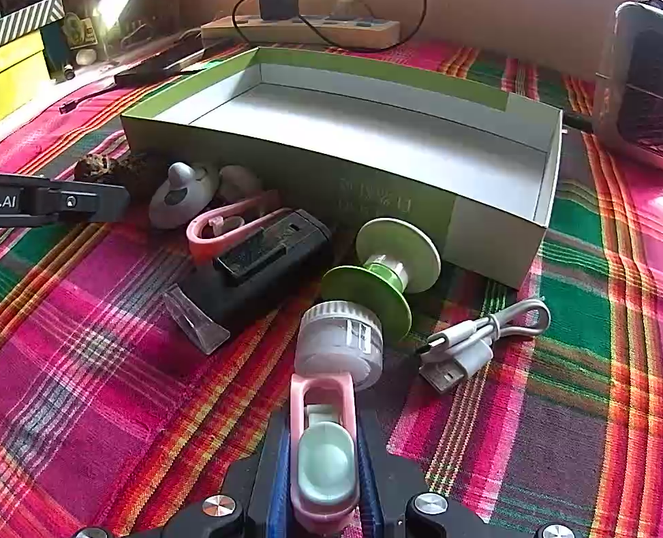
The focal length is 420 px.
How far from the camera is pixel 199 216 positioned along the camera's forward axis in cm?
17.6

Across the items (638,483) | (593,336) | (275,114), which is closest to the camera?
(638,483)

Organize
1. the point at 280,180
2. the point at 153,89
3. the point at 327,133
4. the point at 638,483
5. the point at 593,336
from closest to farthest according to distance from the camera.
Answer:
the point at 638,483 → the point at 593,336 → the point at 280,180 → the point at 327,133 → the point at 153,89

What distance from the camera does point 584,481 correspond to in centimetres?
10.8

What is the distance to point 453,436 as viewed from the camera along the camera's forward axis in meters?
0.123

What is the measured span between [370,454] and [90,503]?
93 millimetres

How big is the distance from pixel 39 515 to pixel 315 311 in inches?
4.68

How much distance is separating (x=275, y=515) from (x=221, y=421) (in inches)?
2.50

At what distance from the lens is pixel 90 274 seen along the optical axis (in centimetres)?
17.7

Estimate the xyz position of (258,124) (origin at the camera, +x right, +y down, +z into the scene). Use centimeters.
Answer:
(-4.9, -10.0, 27.5)

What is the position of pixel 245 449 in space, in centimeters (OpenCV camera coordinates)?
(-2.7, 5.6, 12.0)

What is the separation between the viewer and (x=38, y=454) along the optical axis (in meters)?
0.112

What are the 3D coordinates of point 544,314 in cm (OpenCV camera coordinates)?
(8.4, 1.6, 14.9)

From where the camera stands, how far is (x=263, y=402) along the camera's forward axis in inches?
5.21

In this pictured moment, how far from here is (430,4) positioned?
18.81 inches

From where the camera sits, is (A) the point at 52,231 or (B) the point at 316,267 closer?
(B) the point at 316,267

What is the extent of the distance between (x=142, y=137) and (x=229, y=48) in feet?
1.002

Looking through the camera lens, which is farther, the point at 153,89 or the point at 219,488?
the point at 153,89

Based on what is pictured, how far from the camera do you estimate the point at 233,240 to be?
0.167 meters

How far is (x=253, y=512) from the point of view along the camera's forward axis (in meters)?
0.068

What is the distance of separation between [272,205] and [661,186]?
0.978 feet

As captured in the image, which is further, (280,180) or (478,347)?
(280,180)
